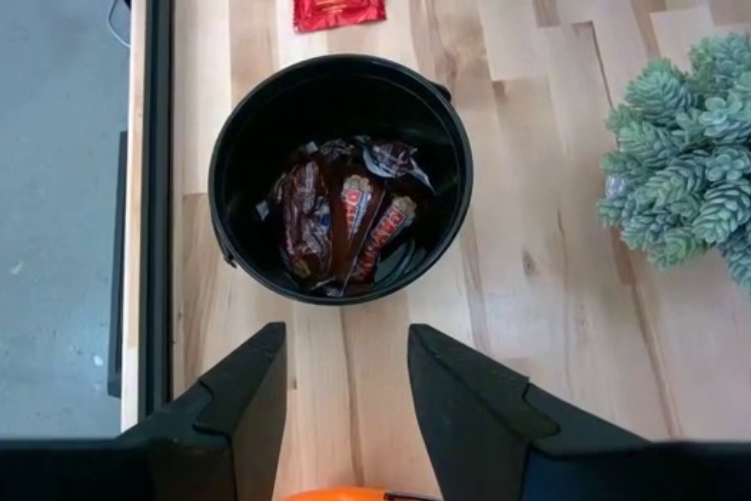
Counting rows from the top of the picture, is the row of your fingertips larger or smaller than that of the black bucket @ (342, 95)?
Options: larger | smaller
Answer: larger
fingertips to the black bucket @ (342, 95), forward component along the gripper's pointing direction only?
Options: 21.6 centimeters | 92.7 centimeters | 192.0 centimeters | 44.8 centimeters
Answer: 21.6 centimeters
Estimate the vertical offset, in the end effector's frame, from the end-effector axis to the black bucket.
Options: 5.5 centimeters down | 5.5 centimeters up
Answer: 5.5 centimeters up
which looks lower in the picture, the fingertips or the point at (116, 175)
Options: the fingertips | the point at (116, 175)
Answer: the fingertips
